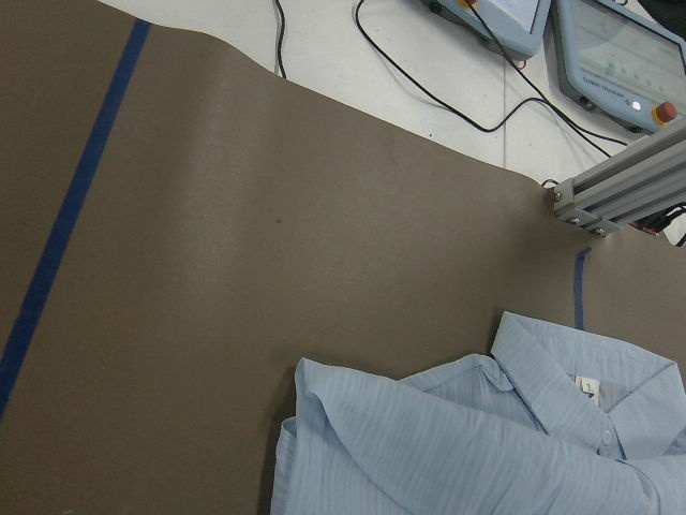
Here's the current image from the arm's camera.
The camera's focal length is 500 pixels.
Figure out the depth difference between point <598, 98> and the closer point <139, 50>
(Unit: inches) 14
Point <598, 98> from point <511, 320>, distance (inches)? 19
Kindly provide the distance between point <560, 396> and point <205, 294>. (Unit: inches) 11
